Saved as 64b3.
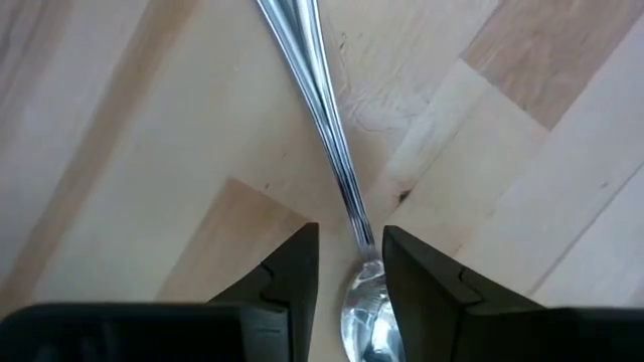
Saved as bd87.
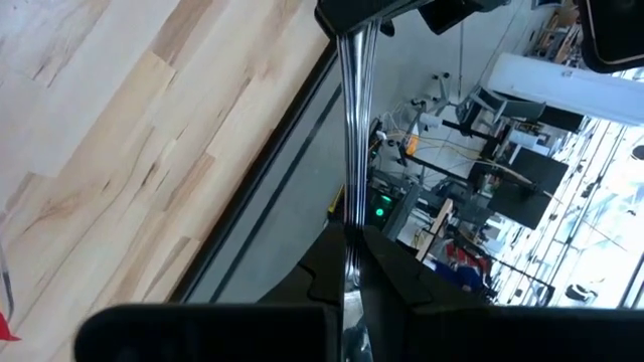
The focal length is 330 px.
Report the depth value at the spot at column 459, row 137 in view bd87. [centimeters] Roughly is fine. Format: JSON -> {"estimate_cm": 365}
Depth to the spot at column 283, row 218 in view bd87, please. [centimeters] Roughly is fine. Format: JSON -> {"estimate_cm": 239}
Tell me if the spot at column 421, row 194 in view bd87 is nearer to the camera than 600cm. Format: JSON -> {"estimate": true}
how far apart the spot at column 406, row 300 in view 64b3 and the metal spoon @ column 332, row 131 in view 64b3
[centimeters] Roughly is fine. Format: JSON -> {"estimate_cm": 6}
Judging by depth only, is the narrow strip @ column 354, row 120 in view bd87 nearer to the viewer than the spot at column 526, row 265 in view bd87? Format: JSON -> {"estimate": true}
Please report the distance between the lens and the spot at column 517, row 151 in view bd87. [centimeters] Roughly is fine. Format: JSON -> {"estimate_cm": 308}
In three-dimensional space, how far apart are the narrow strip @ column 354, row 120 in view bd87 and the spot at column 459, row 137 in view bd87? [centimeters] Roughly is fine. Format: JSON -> {"estimate_cm": 390}
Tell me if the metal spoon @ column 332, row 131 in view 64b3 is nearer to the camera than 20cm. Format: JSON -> {"estimate": true}
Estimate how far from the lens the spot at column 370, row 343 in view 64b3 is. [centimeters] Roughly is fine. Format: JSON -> {"estimate_cm": 13}
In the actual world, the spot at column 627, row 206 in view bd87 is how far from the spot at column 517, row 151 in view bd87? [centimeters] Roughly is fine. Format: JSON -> {"estimate_cm": 131}
